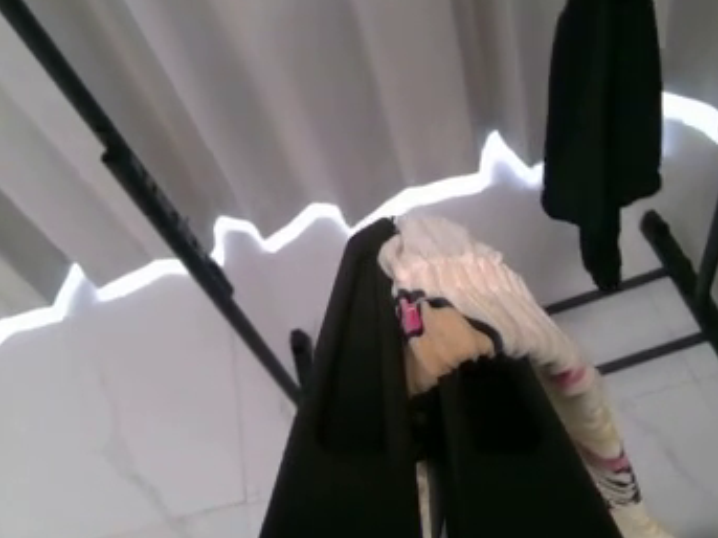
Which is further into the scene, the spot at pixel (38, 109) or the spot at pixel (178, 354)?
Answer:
The spot at pixel (178, 354)
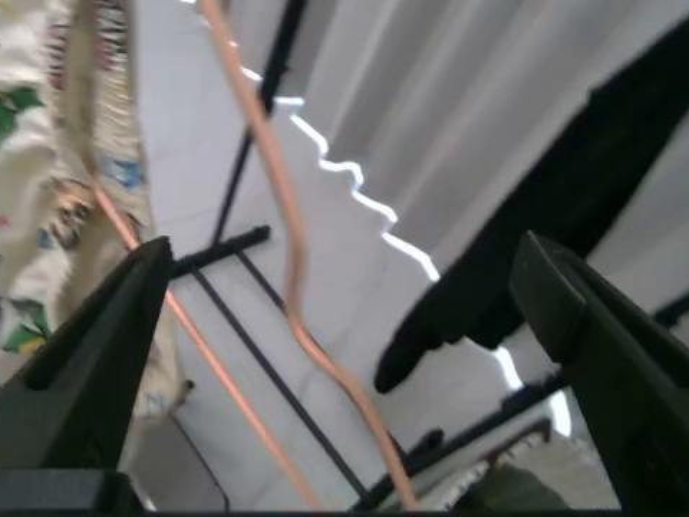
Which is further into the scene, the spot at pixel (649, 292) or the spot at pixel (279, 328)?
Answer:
The spot at pixel (279, 328)
